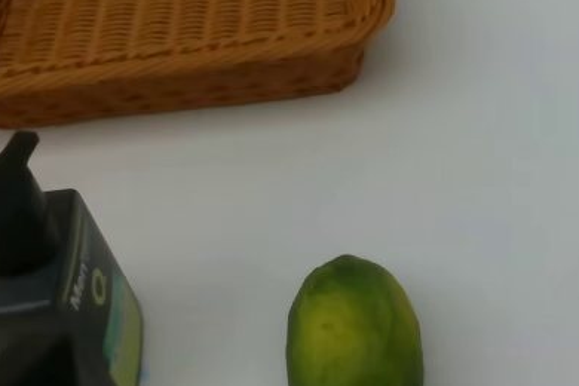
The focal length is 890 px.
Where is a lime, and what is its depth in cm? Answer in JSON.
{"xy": [354, 348], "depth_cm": 35.6}
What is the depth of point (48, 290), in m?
0.340
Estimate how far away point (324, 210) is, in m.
0.485
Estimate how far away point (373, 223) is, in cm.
47.6
